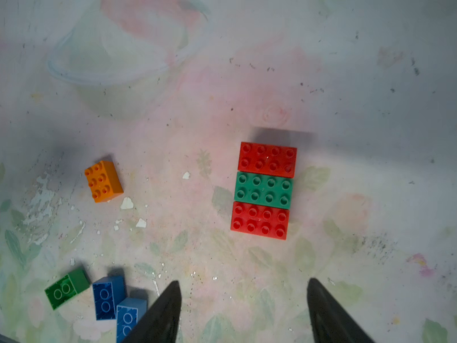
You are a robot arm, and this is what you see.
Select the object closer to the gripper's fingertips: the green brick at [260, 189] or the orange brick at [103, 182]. the green brick
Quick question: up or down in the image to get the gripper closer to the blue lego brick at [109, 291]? down
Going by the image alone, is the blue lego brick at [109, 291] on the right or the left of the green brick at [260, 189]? left
